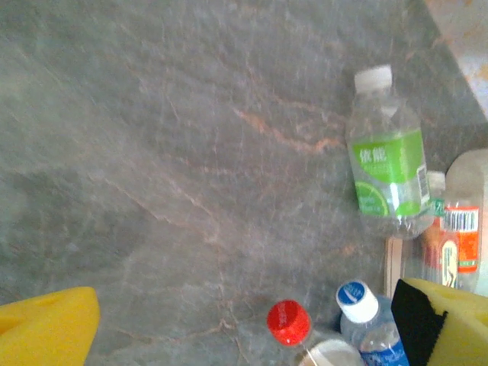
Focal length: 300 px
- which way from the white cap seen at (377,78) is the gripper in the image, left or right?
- Left
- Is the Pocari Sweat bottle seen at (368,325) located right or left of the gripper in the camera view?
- Right
